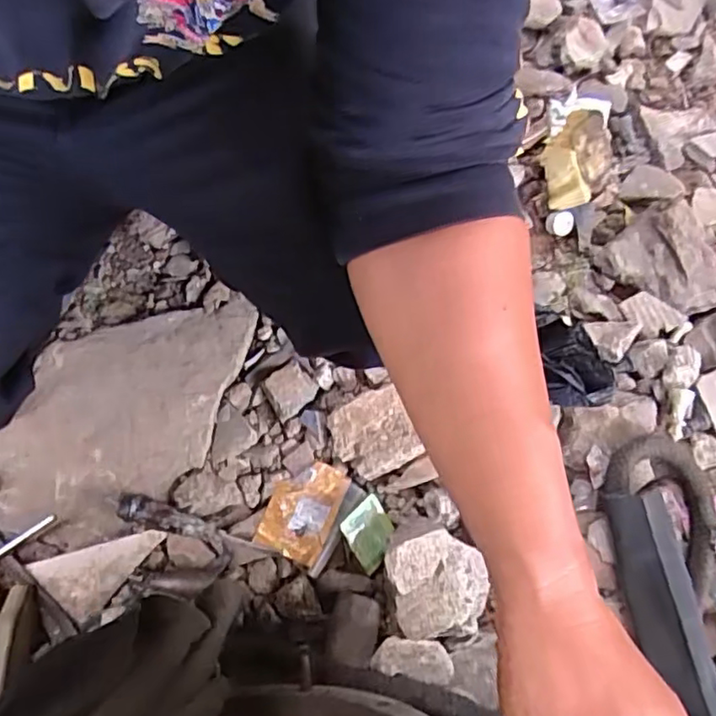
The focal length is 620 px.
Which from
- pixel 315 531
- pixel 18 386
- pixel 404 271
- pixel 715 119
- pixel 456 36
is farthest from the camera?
pixel 715 119

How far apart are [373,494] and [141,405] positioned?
26.6cm

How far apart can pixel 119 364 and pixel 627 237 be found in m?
0.597

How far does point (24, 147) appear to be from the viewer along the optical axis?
400mm

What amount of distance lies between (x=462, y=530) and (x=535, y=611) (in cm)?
40.9

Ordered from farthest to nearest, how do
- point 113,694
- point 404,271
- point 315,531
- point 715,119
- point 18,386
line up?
point 715,119 → point 315,531 → point 18,386 → point 113,694 → point 404,271

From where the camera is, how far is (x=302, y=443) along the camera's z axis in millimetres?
677

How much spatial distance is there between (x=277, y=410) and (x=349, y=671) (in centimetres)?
27.1

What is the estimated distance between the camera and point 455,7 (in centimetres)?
23.6

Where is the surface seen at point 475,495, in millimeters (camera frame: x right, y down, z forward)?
(52, 61, 274)

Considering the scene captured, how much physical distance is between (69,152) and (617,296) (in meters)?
0.597

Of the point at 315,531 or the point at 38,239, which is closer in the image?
the point at 38,239

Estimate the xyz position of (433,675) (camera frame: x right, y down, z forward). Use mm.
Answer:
(70, 295, 571)

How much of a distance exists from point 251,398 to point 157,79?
1.253ft

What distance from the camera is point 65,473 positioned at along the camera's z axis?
0.647m

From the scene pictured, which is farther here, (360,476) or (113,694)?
(360,476)

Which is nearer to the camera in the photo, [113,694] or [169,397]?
[113,694]

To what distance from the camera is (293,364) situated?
0.693m

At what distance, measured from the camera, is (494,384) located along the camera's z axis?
0.896 ft

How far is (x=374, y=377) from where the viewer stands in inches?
27.37

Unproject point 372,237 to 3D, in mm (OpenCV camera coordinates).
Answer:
(7, -61, 313)

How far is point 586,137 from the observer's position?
2.249ft

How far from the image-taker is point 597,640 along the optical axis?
0.796 ft
